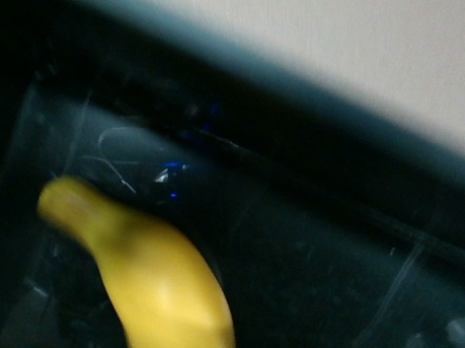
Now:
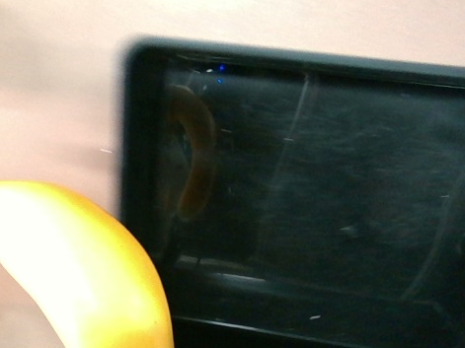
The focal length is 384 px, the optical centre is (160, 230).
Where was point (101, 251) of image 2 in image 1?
moved
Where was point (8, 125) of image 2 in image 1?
out of view
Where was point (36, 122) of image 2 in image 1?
out of view
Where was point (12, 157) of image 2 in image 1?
out of view
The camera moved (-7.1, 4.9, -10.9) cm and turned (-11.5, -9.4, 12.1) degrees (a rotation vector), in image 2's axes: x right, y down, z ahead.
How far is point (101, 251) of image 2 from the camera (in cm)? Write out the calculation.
In image 1: it moved, so can't triangulate
Estimated depth ≈ 11.5 cm
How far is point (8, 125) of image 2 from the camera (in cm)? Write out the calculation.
In image 1: out of view, so can't triangulate
Estimated depth ≈ 30.0 cm
